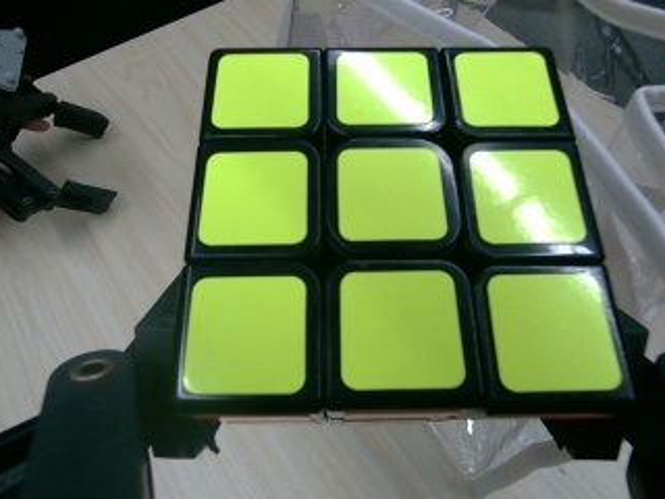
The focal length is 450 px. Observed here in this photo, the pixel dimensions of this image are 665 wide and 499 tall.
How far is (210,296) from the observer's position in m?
0.069

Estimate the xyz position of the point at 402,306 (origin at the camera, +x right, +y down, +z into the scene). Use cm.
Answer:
(1.0, 0.9, 6.8)

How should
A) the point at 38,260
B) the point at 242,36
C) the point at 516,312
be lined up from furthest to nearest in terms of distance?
the point at 242,36 > the point at 38,260 > the point at 516,312

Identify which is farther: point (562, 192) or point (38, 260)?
point (38, 260)

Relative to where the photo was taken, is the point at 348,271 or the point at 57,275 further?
the point at 57,275

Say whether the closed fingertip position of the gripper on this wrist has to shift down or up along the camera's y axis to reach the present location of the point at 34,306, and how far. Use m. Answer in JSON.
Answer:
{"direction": "down", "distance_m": 0.036}

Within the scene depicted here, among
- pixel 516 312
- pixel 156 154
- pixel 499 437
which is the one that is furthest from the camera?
pixel 156 154

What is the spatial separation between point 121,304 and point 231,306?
11.92 inches

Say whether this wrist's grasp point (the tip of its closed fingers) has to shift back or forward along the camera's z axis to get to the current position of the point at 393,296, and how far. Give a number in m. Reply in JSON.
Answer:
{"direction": "back", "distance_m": 0.044}

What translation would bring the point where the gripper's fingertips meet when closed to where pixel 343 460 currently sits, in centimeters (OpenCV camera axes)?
(-0.1, 12.6, 17.1)

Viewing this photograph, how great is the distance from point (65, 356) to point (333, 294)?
1.038 ft

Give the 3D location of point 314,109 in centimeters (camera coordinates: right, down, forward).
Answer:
(-0.3, -2.6, 8.2)

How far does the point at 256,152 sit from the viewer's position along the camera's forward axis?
7.8 centimetres

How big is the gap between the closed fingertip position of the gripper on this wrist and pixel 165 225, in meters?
0.295

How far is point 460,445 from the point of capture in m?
0.286

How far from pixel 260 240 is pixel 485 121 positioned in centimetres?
4.6

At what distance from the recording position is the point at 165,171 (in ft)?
1.300

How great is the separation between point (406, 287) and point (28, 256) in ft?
1.247

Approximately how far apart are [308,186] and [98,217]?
13.87 inches

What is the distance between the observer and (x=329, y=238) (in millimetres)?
73

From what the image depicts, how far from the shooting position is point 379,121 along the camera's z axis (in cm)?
8.1

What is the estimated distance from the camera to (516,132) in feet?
0.265

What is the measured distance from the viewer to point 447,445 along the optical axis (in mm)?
286

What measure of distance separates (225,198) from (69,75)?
0.487m

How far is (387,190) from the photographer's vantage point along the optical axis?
2.98 inches

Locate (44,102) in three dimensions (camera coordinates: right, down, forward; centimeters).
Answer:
(-23.8, -12.1, 36.9)

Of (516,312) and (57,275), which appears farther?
(57,275)
